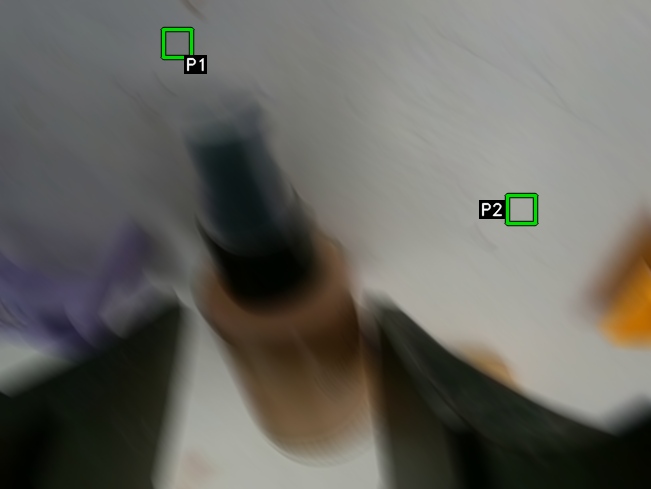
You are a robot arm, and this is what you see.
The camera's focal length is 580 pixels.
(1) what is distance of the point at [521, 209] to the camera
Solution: 15.4 centimetres
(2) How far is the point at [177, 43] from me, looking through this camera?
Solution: 11.6 centimetres
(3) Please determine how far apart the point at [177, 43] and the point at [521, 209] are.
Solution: 9.5 centimetres
